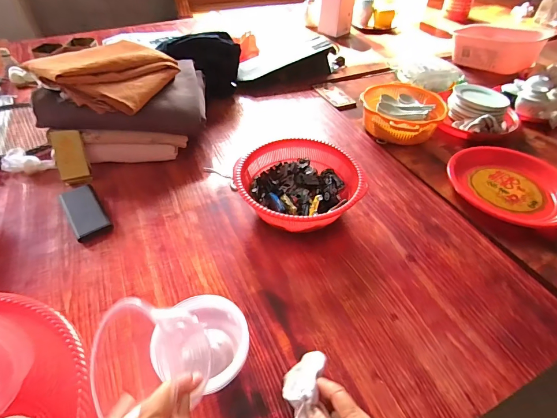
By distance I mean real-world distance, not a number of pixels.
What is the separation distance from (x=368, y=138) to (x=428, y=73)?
36.6cm

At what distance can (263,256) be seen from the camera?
601mm

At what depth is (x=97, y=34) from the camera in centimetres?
146.3

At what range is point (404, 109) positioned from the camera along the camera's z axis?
0.875 metres

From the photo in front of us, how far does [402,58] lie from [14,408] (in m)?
1.380

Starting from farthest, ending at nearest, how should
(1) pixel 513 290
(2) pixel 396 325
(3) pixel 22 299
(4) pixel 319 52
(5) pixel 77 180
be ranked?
(4) pixel 319 52 → (5) pixel 77 180 → (1) pixel 513 290 → (2) pixel 396 325 → (3) pixel 22 299

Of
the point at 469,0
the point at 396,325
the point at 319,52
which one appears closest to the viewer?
the point at 396,325

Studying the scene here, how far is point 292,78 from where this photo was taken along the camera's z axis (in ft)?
3.420

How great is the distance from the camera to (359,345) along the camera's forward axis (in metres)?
0.488

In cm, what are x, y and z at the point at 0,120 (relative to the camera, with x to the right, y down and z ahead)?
(-70.3, -22.3, 86.6)

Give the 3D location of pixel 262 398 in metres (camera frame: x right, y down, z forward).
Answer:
(-0.021, 0.248, 0.441)

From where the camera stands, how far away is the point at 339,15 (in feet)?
4.351

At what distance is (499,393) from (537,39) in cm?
108.0

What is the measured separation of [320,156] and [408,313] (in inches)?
13.94

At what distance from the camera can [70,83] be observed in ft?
2.168

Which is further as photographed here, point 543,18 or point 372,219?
point 543,18

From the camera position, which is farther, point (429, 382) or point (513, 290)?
point (513, 290)

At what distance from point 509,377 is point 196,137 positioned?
29.08 inches

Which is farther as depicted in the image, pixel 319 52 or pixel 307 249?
pixel 319 52

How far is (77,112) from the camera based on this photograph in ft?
2.356

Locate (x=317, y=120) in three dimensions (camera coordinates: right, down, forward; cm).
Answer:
(10.9, -24.3, 92.6)

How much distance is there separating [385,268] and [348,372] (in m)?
0.193

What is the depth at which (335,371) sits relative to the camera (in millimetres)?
462
